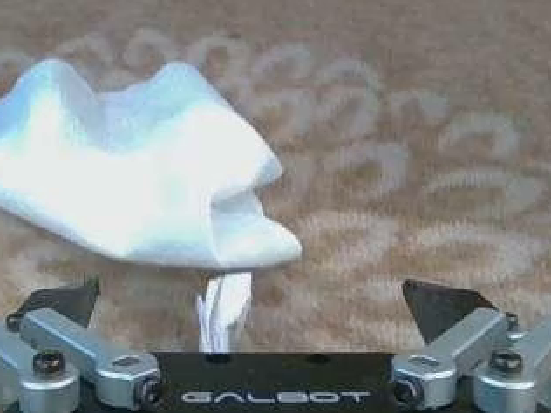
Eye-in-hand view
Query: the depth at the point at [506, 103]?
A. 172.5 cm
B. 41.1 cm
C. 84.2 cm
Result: B.
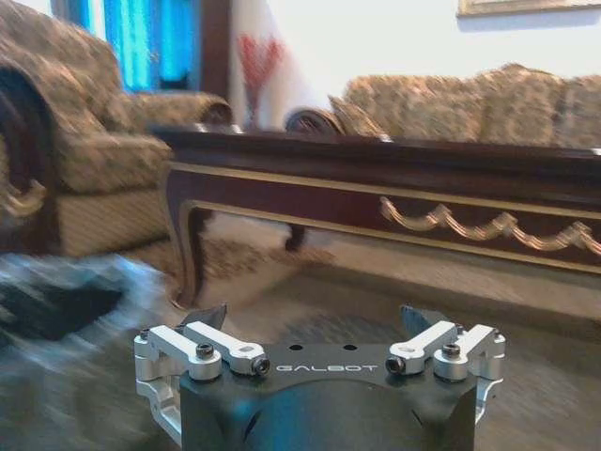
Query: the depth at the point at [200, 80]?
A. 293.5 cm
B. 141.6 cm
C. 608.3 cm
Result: A.
